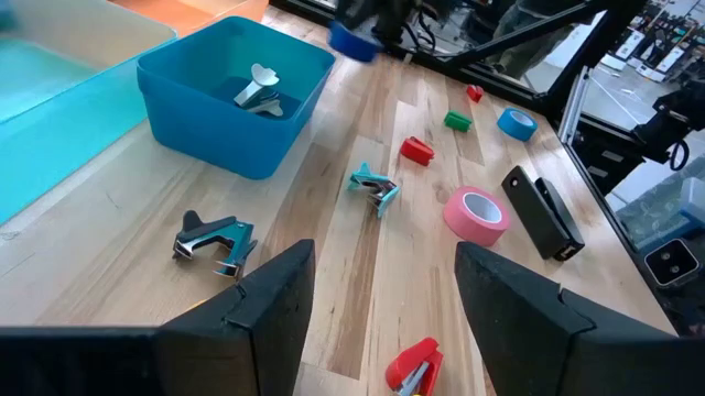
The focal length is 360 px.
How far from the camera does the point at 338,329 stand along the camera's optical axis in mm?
237

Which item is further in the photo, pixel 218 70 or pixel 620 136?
pixel 620 136

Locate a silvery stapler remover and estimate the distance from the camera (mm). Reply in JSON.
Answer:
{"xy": [259, 90], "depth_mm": 373}

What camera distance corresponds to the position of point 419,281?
0.292m

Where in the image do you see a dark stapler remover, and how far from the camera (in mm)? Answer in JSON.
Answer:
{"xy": [215, 239], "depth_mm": 237}

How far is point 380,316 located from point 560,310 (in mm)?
201

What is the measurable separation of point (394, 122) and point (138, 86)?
30.6 cm

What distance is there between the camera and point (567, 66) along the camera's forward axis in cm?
67.8

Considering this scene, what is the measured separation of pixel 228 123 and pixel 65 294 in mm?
150

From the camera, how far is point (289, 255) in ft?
0.305

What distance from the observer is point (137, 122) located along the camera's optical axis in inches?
12.36

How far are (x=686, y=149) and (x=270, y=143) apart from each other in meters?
0.882

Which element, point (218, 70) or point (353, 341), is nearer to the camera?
point (353, 341)

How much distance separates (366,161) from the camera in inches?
15.54

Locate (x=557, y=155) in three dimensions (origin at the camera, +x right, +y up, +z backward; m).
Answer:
(0.341, 0.077, -0.595)

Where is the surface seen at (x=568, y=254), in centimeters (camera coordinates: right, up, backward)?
(22.3, -5.6, -36.8)

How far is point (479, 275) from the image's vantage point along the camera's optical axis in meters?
0.090

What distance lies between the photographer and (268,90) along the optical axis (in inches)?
16.77

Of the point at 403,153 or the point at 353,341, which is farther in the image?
the point at 403,153
